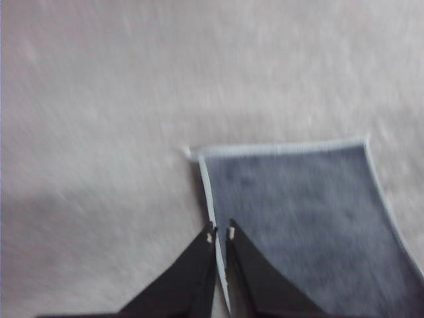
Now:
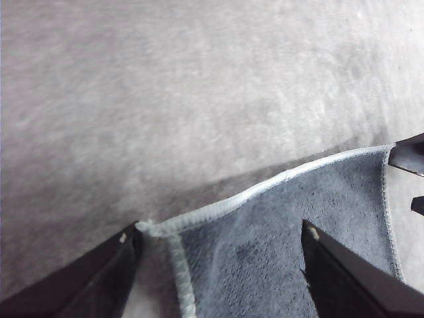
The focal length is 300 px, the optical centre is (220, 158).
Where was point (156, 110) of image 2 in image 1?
[197, 115]
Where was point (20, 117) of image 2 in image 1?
[144, 115]
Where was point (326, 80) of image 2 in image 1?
[313, 105]
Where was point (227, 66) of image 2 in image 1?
[236, 98]
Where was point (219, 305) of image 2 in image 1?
[230, 203]
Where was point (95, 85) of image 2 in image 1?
[171, 105]
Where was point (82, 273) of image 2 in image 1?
on the gripper
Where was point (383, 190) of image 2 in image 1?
[373, 174]
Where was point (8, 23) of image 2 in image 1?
[141, 85]
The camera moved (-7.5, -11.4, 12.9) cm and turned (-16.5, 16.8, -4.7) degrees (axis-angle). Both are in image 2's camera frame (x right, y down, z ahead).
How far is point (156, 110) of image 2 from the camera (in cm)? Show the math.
In image 1: (197, 115)
Lens distortion: small
Corrected for the turn = (197, 115) rotated by (16.5, -16.8, 4.7) degrees = (105, 7)
Disparity in y = 7 - 110 = -103 px
Pixels from centre = 7 - 158 = -151 px
Depth = (focal length × move down - pixels from centre × move ahead) / disparity = (300 × (-11.4) - (-151) × 12.9) / (-103) = (-3420 - (-1947.9)) / (-103) = -1472.1 / (-103) = 14.3 cm
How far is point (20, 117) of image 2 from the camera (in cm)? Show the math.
In image 1: (144, 115)
Lens distortion: small
Corrected for the turn = (144, 115) rotated by (16.5, -16.8, 4.7) degrees = (34, -6)
Disparity in y = -6 - 117 = -123 px
Pixels from centre = -6 - 158 = -164 px
Depth = (focal length × move down - pixels from centre × move ahead) / disparity = (300 × (-11.4) - (-164) × 12.9) / (-123) = (-3420 - (-2115.6)) / (-123) = -1304.4 / (-123) = 10.6 cm
